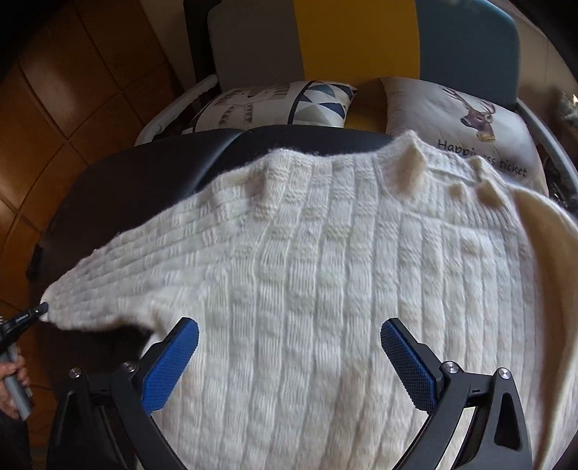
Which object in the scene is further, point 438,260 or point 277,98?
point 277,98

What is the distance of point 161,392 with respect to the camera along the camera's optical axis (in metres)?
0.064

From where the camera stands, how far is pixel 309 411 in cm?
11.2

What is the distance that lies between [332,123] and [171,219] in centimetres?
45.4

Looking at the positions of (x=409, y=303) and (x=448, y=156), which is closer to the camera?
(x=409, y=303)

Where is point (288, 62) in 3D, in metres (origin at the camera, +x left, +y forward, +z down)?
(-0.004, 0.543, -0.635)

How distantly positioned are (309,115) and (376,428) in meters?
0.573

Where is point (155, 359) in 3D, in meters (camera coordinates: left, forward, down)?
(0.051, 0.069, 0.042)

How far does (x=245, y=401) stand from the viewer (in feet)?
0.396

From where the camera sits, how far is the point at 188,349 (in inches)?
3.77

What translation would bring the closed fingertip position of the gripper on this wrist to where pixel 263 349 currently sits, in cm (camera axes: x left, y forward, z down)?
(1.6, 0.6, 2.6)

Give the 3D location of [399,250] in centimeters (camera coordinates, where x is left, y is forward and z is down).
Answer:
(-8.2, 14.9, -0.2)

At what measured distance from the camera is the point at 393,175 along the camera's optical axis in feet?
0.586

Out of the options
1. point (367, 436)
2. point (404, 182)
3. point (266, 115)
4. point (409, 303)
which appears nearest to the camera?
point (367, 436)

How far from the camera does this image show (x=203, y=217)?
8.11 inches

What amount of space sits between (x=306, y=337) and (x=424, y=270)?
9.5cm

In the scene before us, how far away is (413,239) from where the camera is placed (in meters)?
0.151

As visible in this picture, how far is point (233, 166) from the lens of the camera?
0.263m

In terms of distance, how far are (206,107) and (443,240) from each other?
76.4 cm

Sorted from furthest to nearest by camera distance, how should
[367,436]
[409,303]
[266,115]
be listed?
[266,115] > [409,303] > [367,436]

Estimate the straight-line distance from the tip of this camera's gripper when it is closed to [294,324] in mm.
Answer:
14

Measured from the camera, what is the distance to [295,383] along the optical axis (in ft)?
0.400

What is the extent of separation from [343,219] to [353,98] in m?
0.641

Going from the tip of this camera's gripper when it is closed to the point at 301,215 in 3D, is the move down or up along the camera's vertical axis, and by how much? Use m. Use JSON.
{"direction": "up", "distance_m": 0.067}

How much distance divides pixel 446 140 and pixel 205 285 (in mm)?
552

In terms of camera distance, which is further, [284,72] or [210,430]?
[284,72]

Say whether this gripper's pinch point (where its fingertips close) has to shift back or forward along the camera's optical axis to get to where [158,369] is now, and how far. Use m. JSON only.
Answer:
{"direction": "back", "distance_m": 0.063}
